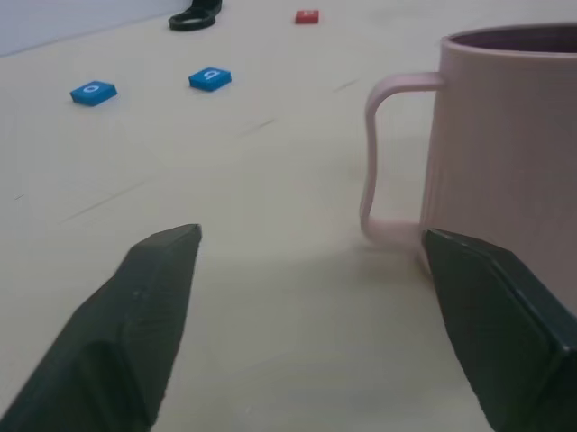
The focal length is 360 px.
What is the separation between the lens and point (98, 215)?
235 mm

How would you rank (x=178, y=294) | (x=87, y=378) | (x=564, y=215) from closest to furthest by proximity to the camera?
(x=87, y=378), (x=178, y=294), (x=564, y=215)

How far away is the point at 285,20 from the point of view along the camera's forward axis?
0.575 m

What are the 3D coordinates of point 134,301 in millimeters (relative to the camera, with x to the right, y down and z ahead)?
(-26, 15, 61)

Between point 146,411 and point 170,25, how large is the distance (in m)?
0.627

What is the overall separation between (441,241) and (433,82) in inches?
3.02

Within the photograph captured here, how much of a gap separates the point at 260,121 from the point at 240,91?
7.1 centimetres

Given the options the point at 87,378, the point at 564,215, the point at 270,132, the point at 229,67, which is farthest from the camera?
the point at 229,67

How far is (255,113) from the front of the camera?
33.2 cm

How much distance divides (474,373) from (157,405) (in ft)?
0.212

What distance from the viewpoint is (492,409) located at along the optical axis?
0.225ft

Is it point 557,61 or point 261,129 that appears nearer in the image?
point 557,61

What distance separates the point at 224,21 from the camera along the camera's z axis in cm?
59.4

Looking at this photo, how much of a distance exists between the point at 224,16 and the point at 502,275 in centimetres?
67.0

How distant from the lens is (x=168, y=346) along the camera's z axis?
0.071 metres

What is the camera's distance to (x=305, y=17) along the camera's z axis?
0.547m

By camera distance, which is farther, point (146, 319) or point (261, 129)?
point (261, 129)

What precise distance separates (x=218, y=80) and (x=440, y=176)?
0.292 metres

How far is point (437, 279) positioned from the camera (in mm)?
93

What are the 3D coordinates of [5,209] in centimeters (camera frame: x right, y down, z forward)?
(-19.7, -0.6, 24.4)

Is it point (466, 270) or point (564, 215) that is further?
point (564, 215)

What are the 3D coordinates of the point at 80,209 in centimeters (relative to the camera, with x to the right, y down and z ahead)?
(-14.2, -0.5, 24.0)

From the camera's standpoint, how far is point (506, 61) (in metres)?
0.107
